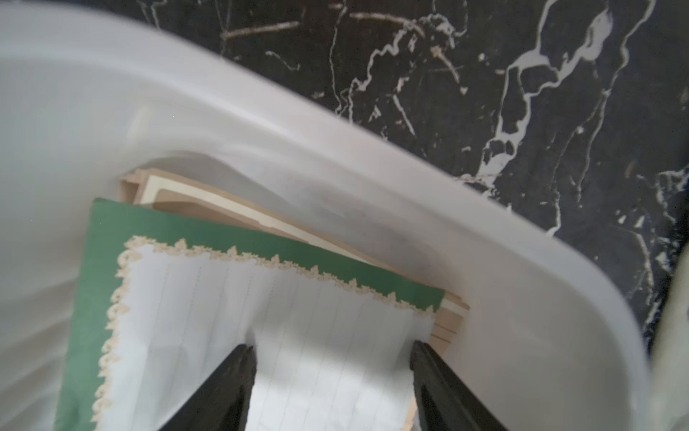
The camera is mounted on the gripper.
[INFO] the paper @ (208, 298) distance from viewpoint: 0.09 m
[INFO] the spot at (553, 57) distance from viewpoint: 0.11 m
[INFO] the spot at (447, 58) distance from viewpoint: 0.10 m
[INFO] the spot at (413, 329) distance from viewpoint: 0.10 m
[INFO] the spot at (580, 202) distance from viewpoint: 0.12 m
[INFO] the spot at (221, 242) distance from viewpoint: 0.08 m
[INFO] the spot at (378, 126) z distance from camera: 0.10 m
